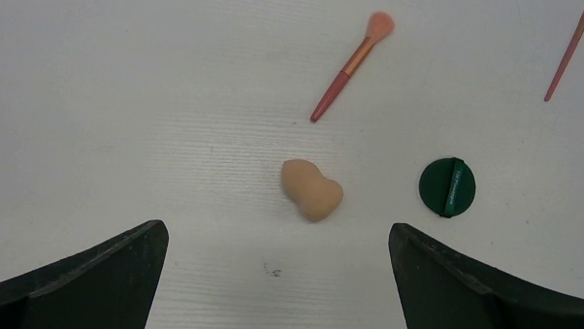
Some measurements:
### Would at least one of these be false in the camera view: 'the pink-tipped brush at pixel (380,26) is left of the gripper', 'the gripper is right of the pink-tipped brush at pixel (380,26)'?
yes

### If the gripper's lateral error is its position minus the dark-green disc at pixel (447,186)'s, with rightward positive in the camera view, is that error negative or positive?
negative

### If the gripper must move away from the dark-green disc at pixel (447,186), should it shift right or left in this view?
left

